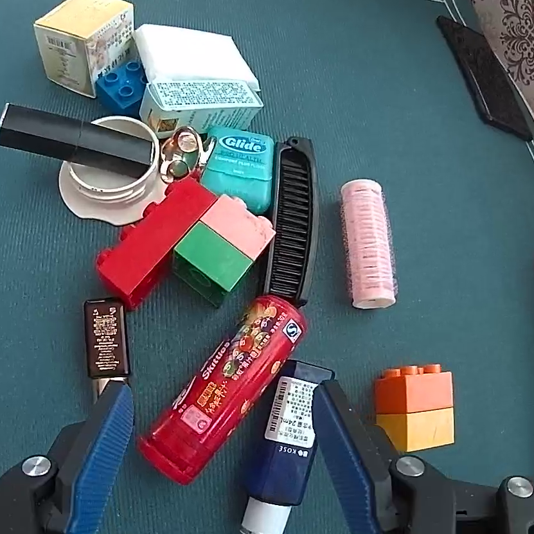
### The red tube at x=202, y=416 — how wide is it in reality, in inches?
Roughly 1.0 inches

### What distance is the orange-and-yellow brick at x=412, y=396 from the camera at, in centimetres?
Roughly 16.8 centimetres

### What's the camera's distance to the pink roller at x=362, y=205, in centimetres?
Roughly 20.2 centimetres

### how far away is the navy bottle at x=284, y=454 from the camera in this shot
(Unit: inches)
Roughly 6.4 inches

